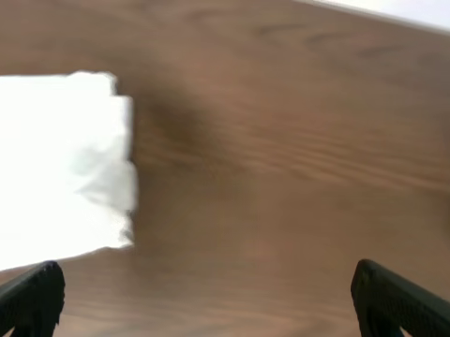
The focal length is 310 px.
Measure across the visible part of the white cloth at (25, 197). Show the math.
Real size ≈ 21.2 cm
Endpoints: (18, 76), (30, 263)
Apparent size = sqrt((30 - 18)^2 + (263 - 76)^2) = 187 px
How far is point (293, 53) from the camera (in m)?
0.492
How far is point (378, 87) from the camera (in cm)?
50.6
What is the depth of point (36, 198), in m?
0.304
